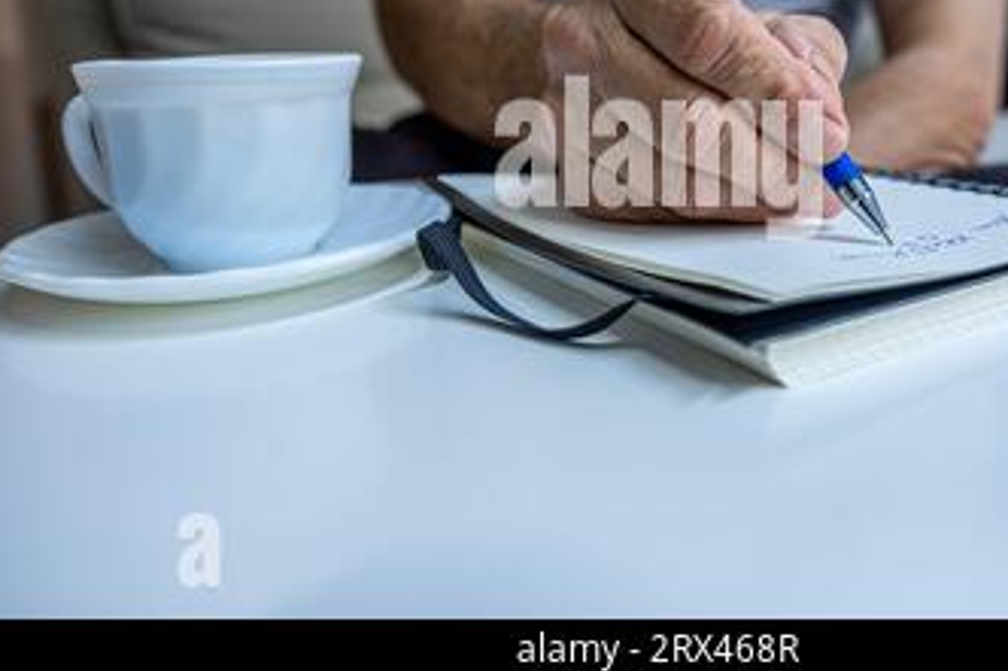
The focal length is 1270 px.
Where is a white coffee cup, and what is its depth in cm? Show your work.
Location: (217, 153)
Edges: (65, 141), (347, 159)
Span in the image = √((347 - 65)² + (159 - 141)²) = 283 px
Physical span ≈ 8.8 cm
Depth = focal length · physical span / span in the image = 1270 · 8.8 / 283 = 39.5 cm
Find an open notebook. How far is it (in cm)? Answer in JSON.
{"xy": [818, 268], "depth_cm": 35.8}
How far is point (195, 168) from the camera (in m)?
0.389
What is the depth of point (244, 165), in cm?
39.3
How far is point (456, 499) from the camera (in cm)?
28.6
